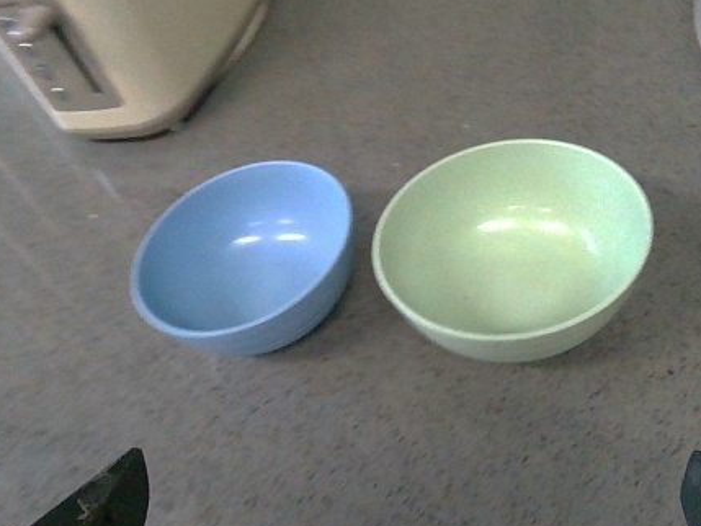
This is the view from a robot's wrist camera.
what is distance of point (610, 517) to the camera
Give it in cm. It's roughly 26.8 centimeters from the lens.
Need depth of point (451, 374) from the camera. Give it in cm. Its depth is about 33.8 centimeters.
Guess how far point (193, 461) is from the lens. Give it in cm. About 34.6 centimeters from the camera.
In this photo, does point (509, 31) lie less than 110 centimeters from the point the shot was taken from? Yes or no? Yes
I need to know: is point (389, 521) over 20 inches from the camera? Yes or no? No
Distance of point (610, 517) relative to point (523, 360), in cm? Roughly 7.7 centimeters in a straight line.
